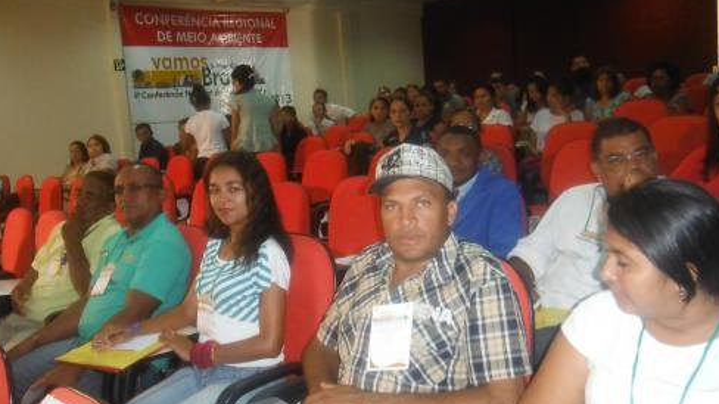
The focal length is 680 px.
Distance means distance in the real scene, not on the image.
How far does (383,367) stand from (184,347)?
799mm

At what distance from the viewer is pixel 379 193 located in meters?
1.79

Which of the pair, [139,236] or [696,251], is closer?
[696,251]

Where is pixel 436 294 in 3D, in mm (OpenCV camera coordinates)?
(186, 221, 1647)

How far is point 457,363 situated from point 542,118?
5.62 metres

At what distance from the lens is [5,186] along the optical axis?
6.98 m

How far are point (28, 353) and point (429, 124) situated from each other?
3529 mm

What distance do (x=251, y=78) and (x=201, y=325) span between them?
4261mm

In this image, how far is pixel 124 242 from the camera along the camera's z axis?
2.73 m

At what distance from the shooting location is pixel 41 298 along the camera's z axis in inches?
119

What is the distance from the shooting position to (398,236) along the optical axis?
172 cm

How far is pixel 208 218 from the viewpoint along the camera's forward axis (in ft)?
7.90

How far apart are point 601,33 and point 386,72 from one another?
3.83m

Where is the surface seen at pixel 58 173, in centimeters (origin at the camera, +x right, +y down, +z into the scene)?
(-403, -38, 908)

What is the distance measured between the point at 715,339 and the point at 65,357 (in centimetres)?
192

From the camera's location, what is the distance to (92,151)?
24.8ft

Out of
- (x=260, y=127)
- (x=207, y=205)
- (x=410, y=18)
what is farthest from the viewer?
(x=410, y=18)

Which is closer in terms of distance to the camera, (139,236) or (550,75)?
(139,236)

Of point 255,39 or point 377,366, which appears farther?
point 255,39

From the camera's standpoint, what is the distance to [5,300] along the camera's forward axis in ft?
10.5

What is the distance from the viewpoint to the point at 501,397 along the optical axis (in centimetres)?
152

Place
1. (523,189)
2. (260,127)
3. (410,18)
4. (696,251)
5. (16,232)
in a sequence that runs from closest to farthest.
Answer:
(696,251) → (16,232) → (523,189) → (260,127) → (410,18)

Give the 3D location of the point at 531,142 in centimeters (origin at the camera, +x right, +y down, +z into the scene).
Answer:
(169, -59, 680)
